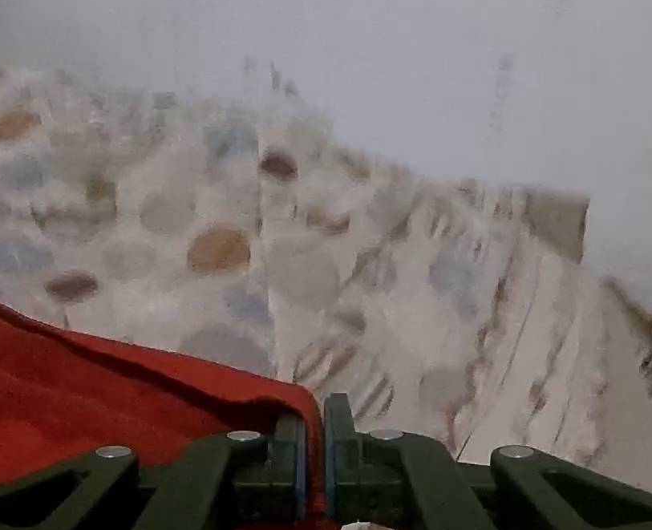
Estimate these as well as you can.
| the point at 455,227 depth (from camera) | 68.5 centimeters. |
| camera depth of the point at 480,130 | 131.2 centimeters. |
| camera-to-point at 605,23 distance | 116.7 centimeters. |
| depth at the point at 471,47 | 126.7 centimeters. |
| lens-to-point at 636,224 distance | 126.4 centimeters. |
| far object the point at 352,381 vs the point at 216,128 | The point at 216,128. |
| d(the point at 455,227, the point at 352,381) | 30.7 centimeters. |
